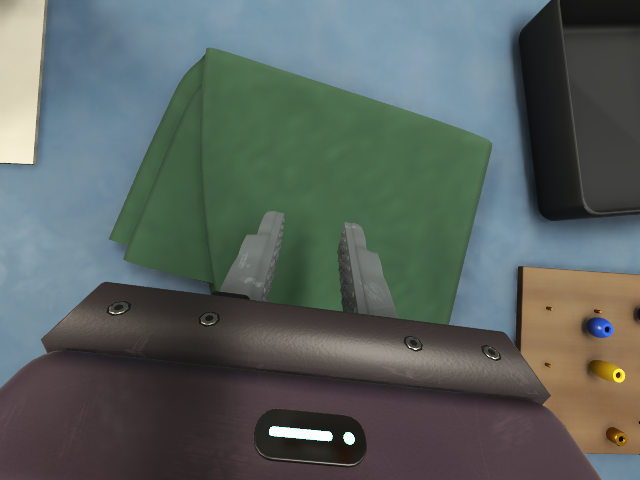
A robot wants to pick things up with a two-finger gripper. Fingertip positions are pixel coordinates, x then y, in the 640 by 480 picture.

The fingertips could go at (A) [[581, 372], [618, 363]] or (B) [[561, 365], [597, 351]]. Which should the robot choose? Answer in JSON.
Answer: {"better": "A", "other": "slips"}

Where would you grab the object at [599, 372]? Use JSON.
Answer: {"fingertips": [[594, 387], [604, 349]]}

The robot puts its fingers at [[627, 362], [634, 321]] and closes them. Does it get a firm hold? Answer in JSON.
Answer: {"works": false, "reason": "misses"}

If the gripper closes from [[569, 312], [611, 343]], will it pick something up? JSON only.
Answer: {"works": true}

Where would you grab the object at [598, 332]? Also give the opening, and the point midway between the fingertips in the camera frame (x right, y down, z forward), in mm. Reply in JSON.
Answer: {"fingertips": [[589, 346], [595, 305]], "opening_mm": 41, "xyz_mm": [272, 86, 286]}

